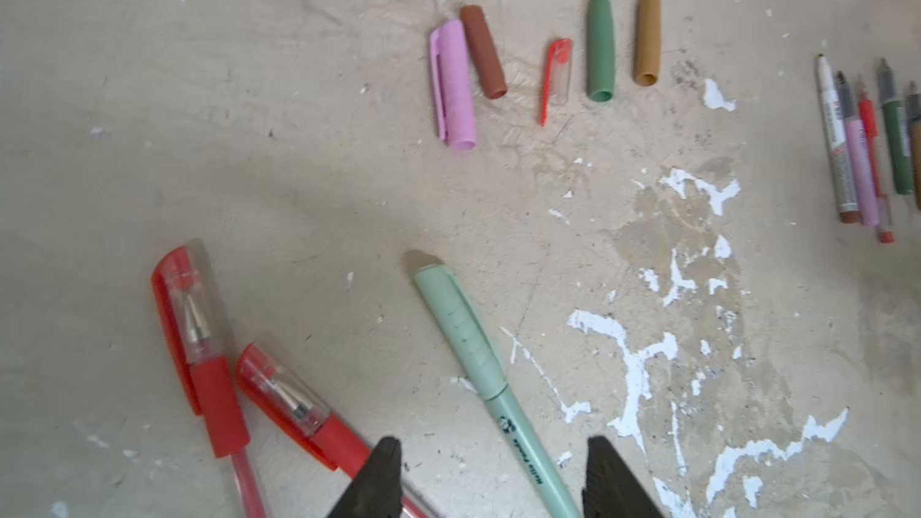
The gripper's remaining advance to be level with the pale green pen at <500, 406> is 5.9 centimetres.
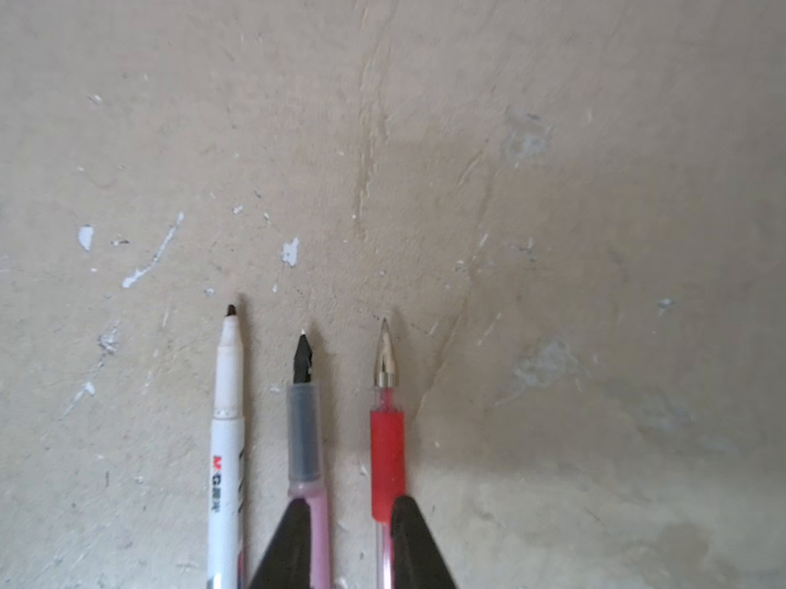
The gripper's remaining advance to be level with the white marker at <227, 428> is 3.8 centimetres.
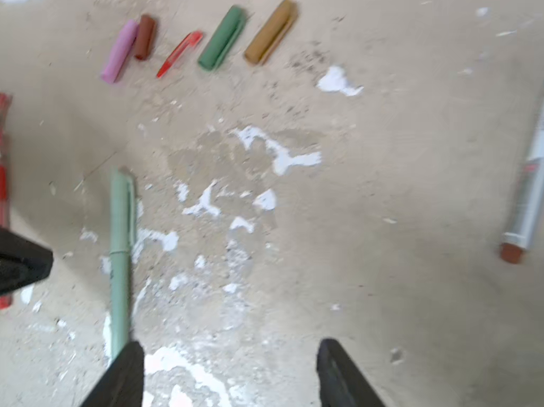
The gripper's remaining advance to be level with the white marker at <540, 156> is 12.1 centimetres.
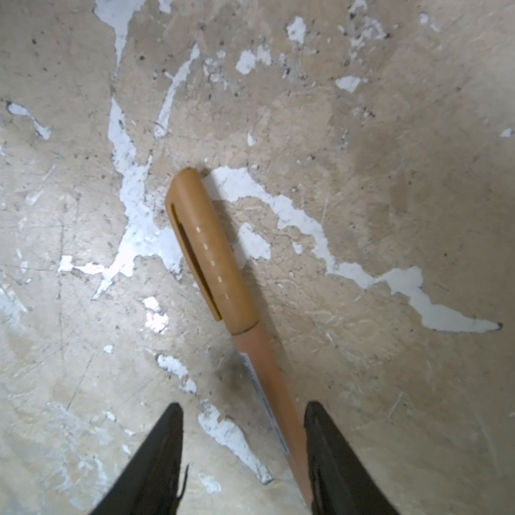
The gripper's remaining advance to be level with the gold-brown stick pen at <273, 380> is 1.6 centimetres.
